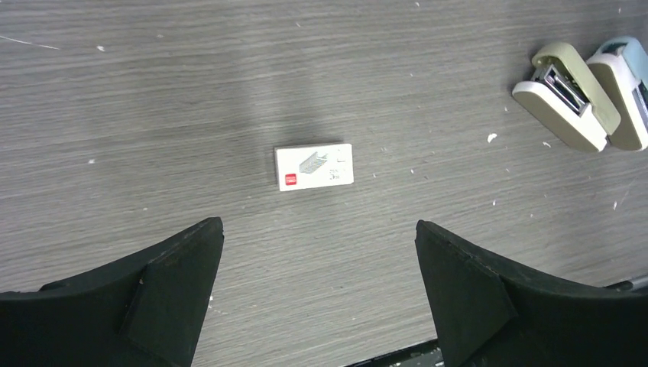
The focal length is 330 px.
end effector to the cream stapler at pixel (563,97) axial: 15.3cm.
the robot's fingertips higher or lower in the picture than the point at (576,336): Higher.
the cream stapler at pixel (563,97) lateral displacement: Right: 20.8cm.
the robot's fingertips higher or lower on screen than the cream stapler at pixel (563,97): Lower.
